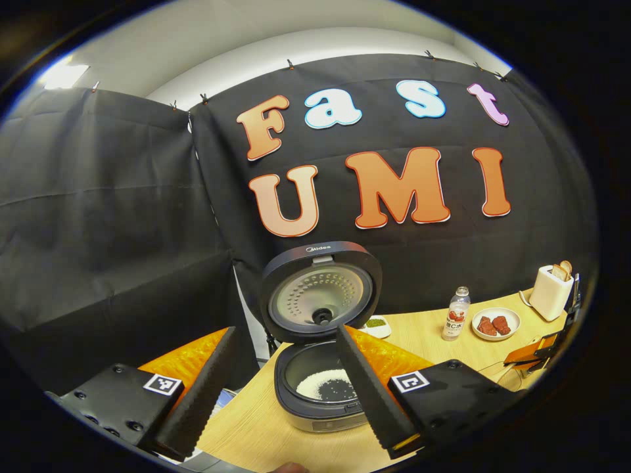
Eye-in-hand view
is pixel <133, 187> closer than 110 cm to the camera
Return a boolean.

True

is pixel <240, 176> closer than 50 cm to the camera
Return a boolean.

False

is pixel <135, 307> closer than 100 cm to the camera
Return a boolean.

True

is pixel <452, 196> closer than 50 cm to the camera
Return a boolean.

False

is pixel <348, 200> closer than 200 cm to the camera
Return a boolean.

True

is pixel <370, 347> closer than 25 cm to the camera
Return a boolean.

True

